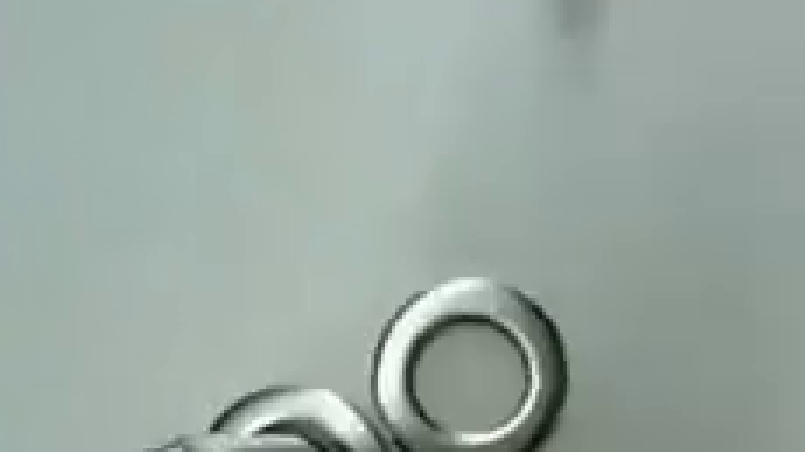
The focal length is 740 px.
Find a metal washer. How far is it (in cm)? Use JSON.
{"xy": [491, 303], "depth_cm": 14.6}
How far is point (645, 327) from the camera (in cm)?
14.6
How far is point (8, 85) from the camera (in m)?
0.161
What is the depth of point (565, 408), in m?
0.145
